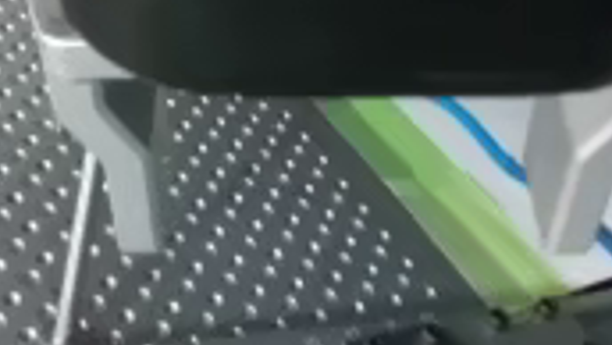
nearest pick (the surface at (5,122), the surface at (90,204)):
the surface at (90,204)
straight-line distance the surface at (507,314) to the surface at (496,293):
1.9 centimetres
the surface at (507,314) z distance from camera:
48.0 centimetres
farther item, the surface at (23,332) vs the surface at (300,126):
the surface at (300,126)
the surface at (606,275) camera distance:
53.2 centimetres
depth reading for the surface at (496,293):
49.8 centimetres
